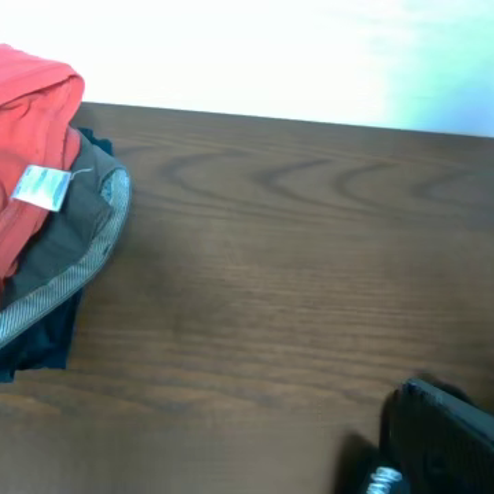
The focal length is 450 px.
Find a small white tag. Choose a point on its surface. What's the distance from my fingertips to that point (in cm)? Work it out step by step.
Where the fingertips would meet: at (180, 405), depth ≈ 9.5 cm
Small white tag: at (41, 185), depth ≈ 32.1 cm
Ahead = object depth - fingertip depth = 32.1 - 9.5 = 22.6 cm
Right of the fingertips ≈ -10.2 cm
Down from the fingertips ≈ -7.8 cm
Distance = sqrt(ahead^2 + right^2 + down^2) = sqrt(22.6^2 + (-10.2)^2 + (-7.8)^2) = 26.0 cm
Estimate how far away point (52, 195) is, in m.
0.32
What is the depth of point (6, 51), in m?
0.34
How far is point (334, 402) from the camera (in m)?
0.39
